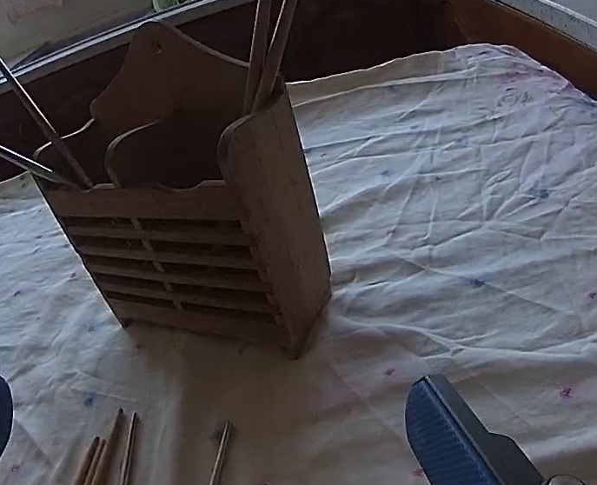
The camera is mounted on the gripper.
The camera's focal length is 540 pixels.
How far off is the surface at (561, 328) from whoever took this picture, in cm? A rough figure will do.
26 centimetres
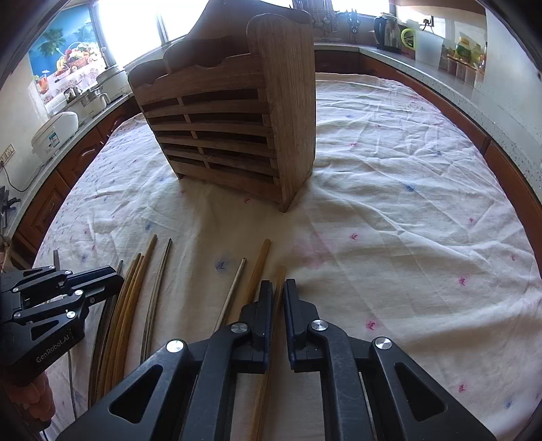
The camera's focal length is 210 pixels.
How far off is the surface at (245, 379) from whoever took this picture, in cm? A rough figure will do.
10 centimetres
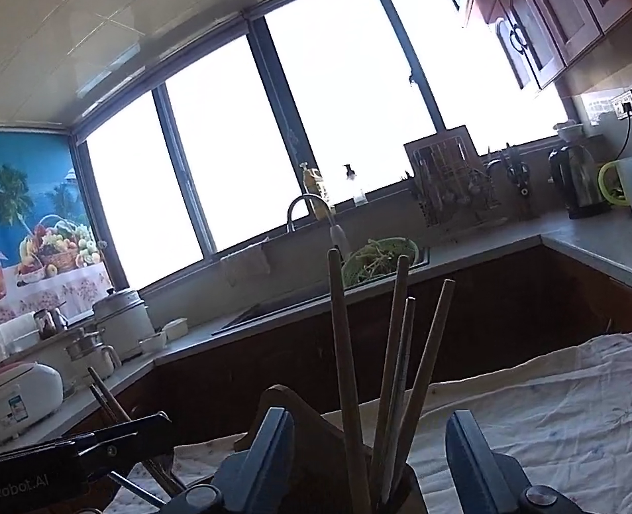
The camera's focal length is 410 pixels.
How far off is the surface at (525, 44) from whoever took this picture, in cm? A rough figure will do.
122 centimetres
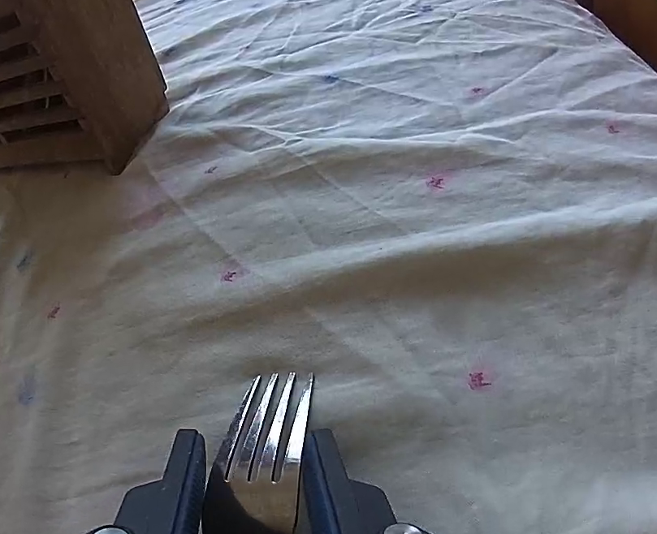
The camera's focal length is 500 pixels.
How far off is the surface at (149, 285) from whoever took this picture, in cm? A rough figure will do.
17 centimetres
